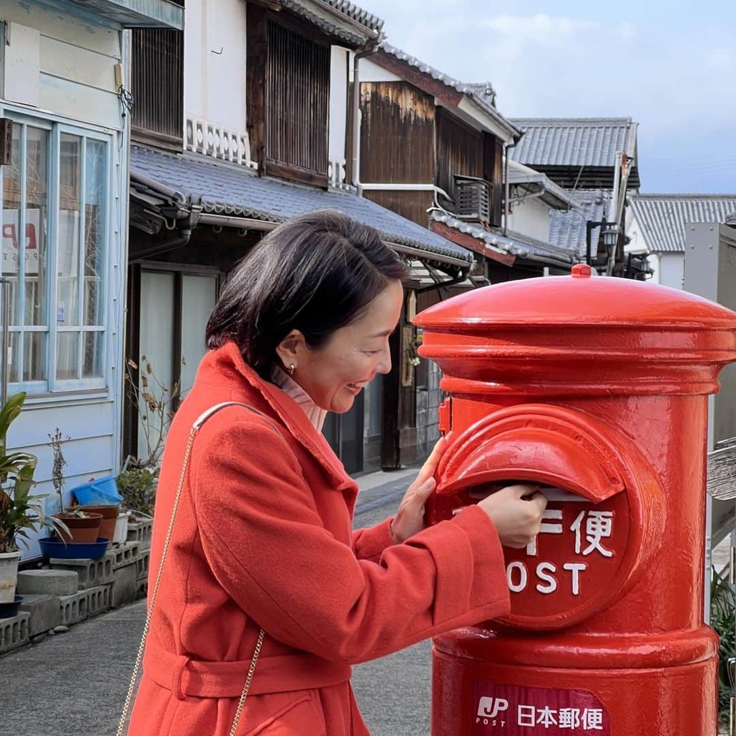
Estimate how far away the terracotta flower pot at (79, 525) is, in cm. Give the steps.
Edge pixels: (56, 518), (102, 518)
Physical size: about 27.4 cm
Size in the image = 102 - 56 = 46 px
Focal length: about 1140 px
Distance = focal length * physical size / size in the image = 1140 * 27.4 / 46 = 679.0 cm
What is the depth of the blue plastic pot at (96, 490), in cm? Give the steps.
Edge pixels: (71, 498), (117, 485)
Physical size: about 31.1 cm
Size in the image = sqrt((117 - 71)^2 + (498 - 485)^2) = 48 px
Distance = focal length * physical size / size in the image = 1140 * 31.1 / 48 = 738.6 cm
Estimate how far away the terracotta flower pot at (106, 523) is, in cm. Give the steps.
Edge pixels: (80, 507), (119, 507)
Physical size: about 24.4 cm
Size in the image = 119 - 80 = 39 px
Distance = focal length * physical size / size in the image = 1140 * 24.4 / 39 = 713.2 cm
